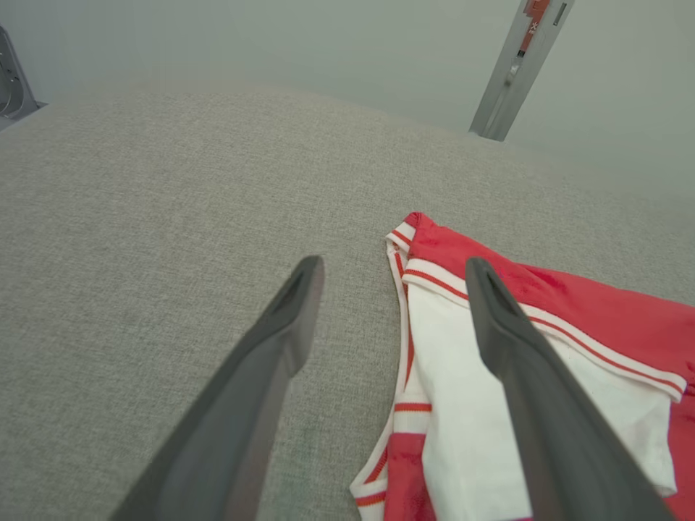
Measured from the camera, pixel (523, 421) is 6.6 centimetres away.
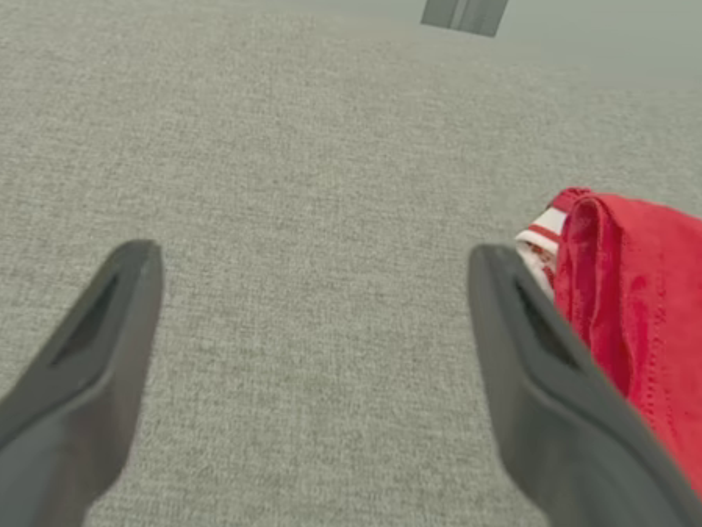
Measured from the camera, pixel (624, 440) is 7.6 centimetres away.
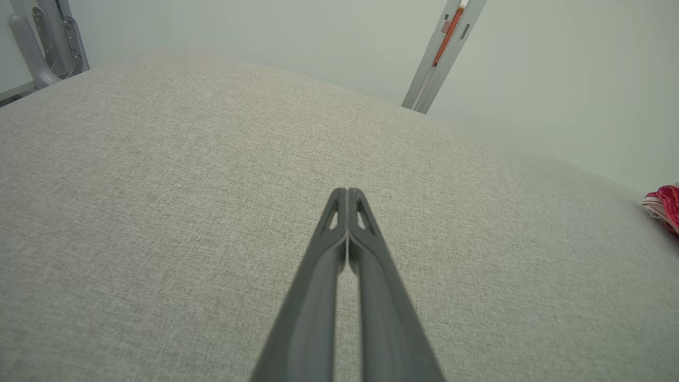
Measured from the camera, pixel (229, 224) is 18.3 centimetres away.
